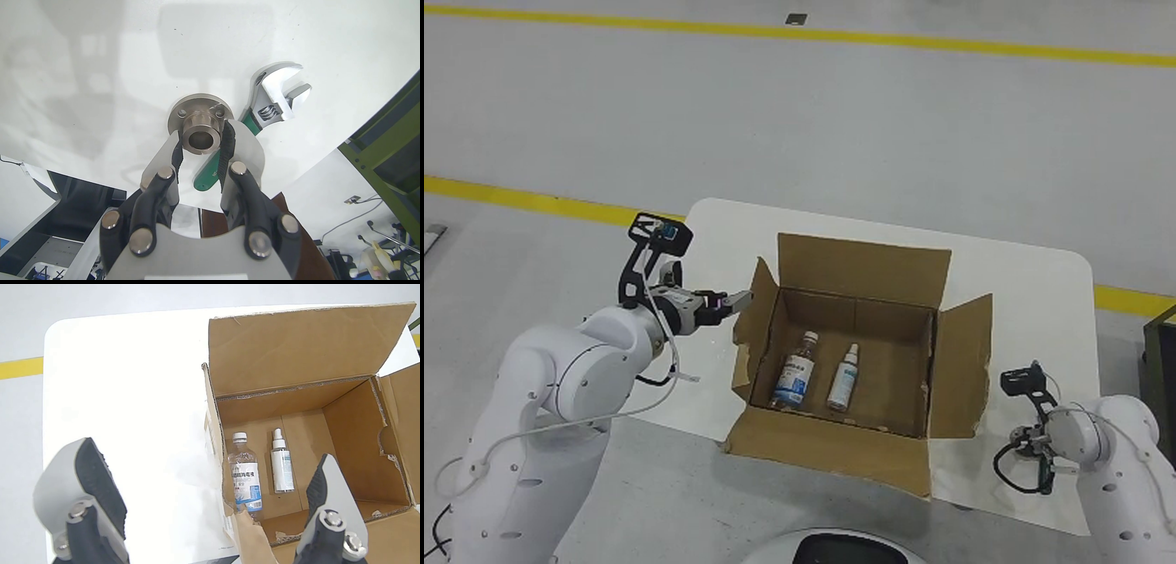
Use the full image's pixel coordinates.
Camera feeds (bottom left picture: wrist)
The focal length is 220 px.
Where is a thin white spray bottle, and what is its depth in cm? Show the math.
Pixel: (281, 463)
Edge pixels: (277, 427), (284, 492)
Span in the image = sqrt((284 - 277)^2 + (492 - 427)^2) = 65 px
True span: about 14.0 cm
Depth = focal length * true span / span in the image = 220 * 14.0 / 65 = 47.4 cm
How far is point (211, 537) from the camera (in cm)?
45.9
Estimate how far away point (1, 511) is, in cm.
97.5
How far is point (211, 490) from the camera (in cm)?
47.6
